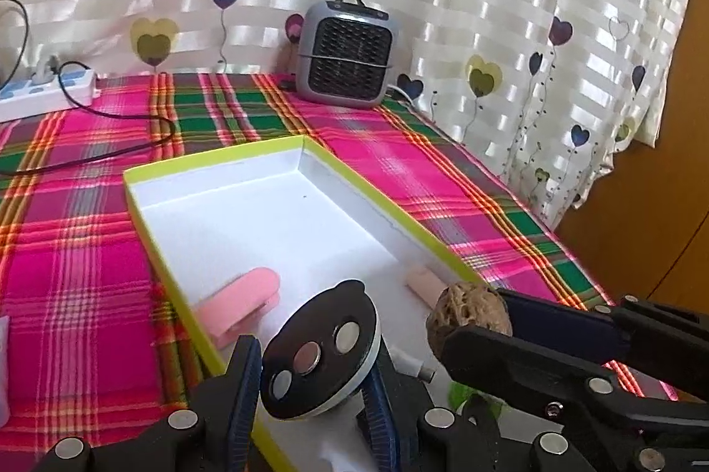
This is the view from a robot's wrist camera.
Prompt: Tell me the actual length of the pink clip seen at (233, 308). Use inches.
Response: About 1.7 inches, I think.

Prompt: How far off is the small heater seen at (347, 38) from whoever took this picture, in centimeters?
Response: 40.7 centimeters, roughly.

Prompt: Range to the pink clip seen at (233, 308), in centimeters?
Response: About 17.8 centimeters.

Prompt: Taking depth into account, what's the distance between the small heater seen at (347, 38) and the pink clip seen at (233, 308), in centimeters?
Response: About 36.9 centimeters.

